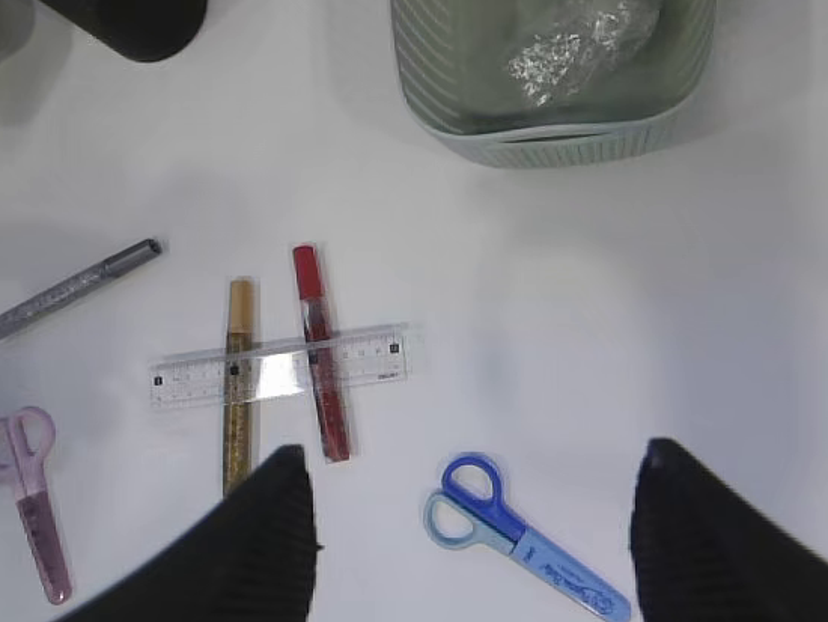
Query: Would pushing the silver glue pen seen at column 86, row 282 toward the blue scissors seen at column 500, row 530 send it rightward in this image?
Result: yes
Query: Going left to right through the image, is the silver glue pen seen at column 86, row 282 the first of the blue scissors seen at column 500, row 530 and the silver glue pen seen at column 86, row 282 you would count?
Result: yes
